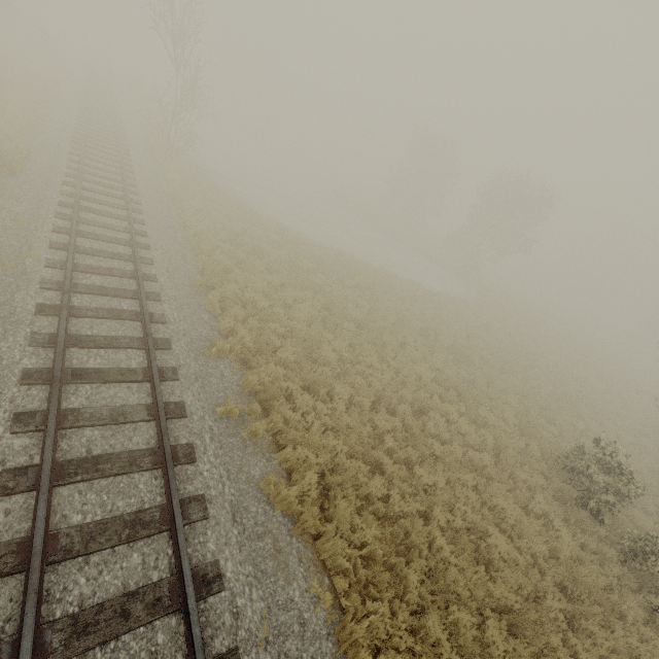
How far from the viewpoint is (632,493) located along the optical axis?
9.55m

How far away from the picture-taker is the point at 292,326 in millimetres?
11781

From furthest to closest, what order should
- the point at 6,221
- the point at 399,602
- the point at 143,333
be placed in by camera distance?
1. the point at 6,221
2. the point at 143,333
3. the point at 399,602

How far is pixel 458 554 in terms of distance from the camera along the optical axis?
23.3 feet

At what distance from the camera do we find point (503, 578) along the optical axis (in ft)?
23.0

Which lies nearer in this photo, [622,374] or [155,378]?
[155,378]

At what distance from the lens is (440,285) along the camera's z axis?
29.0 m

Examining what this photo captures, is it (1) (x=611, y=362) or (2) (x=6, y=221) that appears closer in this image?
(2) (x=6, y=221)

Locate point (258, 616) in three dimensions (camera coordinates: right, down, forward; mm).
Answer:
(-962, 3913, 4496)

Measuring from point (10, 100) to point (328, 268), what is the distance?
19319mm

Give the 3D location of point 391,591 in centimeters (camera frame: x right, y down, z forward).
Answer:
(111, 467, 588)

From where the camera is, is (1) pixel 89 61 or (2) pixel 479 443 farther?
(1) pixel 89 61

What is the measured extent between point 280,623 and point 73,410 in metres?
4.63

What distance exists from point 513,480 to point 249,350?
30.3 ft

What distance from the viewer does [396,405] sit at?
1064 centimetres

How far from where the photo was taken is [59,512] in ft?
14.5

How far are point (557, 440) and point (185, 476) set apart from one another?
1422 cm

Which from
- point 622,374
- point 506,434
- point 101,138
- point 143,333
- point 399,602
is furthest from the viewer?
point 622,374

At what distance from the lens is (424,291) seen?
2364 centimetres
